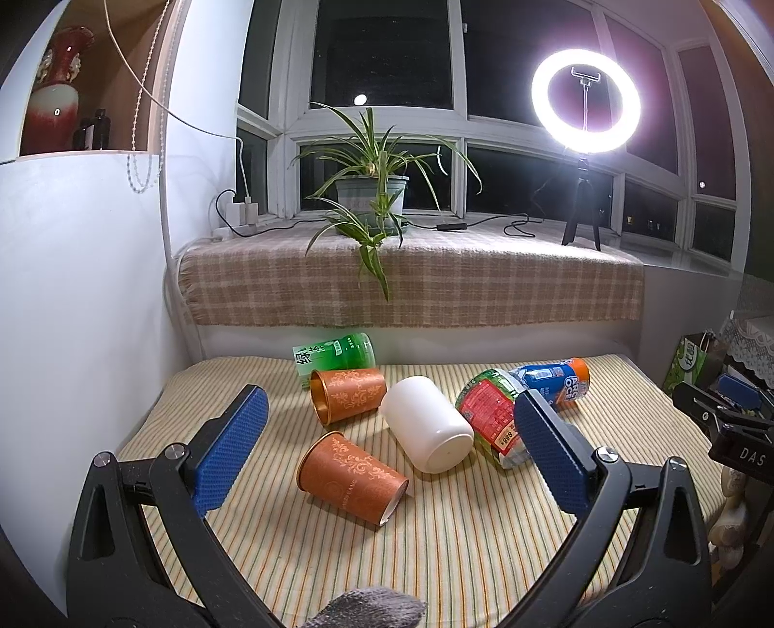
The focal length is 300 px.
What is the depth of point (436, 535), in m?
0.208
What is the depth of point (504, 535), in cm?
19.8
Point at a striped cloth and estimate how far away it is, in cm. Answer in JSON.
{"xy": [474, 533], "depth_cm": 20.7}
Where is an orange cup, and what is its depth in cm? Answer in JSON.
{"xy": [337, 472], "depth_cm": 22.2}
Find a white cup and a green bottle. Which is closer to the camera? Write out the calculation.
White cup: at (434, 435), depth ≈ 25.9 cm
Green bottle: at (350, 351), depth ≈ 42.4 cm
Depths: 25.9 < 42.4
Closer to the camera: white cup
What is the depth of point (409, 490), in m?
0.261
